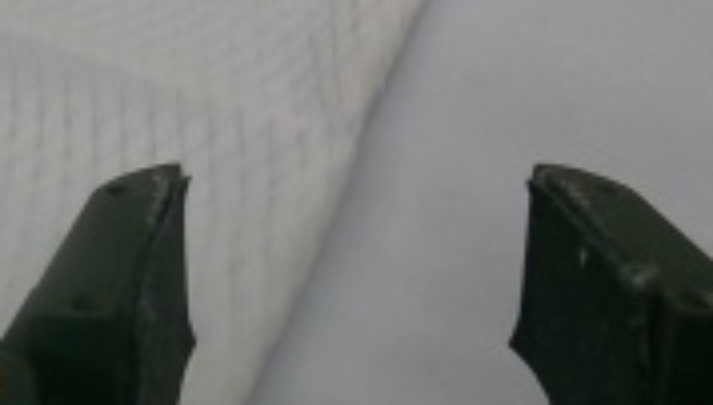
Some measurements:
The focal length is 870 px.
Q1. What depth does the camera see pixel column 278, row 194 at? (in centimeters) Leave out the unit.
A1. 17.1

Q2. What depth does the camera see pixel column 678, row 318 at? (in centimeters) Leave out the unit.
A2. 7.4

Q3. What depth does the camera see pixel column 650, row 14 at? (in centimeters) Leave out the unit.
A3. 19.5

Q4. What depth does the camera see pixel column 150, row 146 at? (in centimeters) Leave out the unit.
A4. 17.8

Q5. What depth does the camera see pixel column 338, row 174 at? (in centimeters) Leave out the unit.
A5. 17.3

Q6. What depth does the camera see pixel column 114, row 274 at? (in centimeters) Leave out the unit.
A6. 8.0

